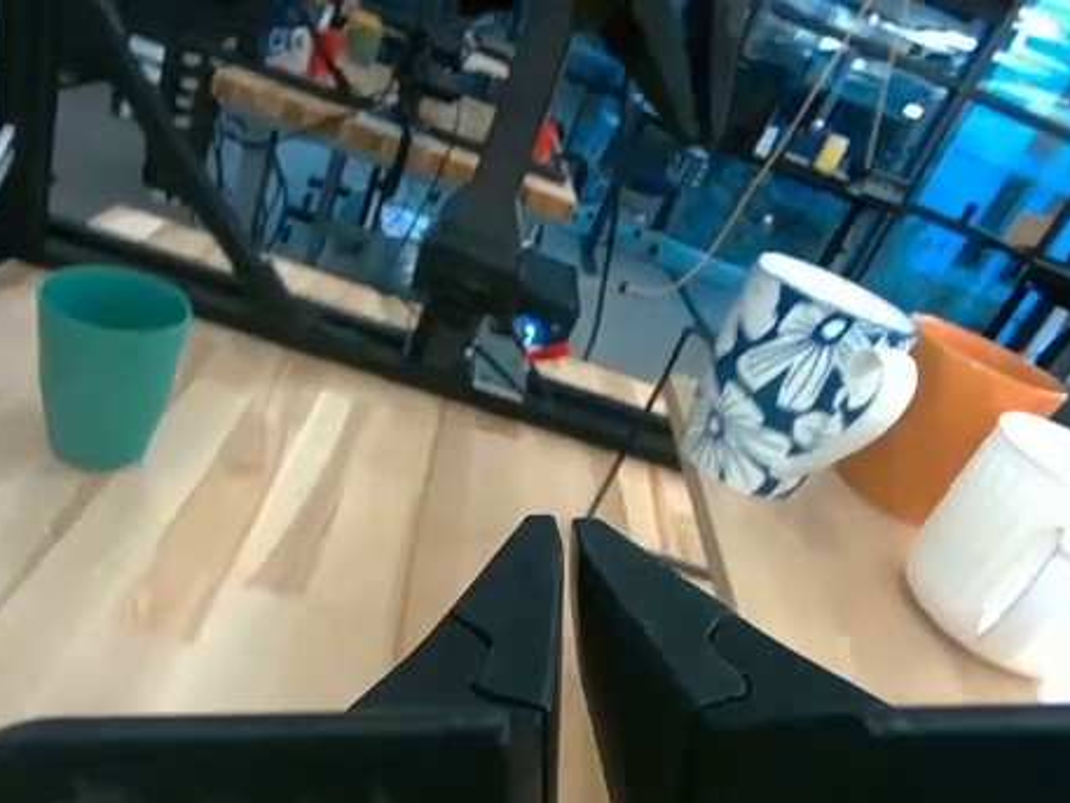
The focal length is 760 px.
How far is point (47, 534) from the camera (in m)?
0.396
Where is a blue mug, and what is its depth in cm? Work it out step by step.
Position in the image: (811, 378)
Edges: (715, 346), (883, 430)
Span in the image = √((883 − 715)² + (430 − 346)²) = 188 px
Real span ≈ 8.8 cm
Depth = focal length × real span ÷ span in the image = 760 × 8.8 ÷ 188 = 35.6 cm
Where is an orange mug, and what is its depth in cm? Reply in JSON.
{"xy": [977, 382], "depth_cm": 38.4}
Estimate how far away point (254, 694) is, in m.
0.362
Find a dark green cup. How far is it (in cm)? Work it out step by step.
Position in the image: (104, 382)
Edges: (114, 270), (114, 469)
Span in the image = 469 − 270 = 199 px
Real span ≈ 11.8 cm
Depth = focal length × real span ÷ span in the image = 760 × 11.8 ÷ 199 = 45.1 cm
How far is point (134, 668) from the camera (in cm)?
35.1
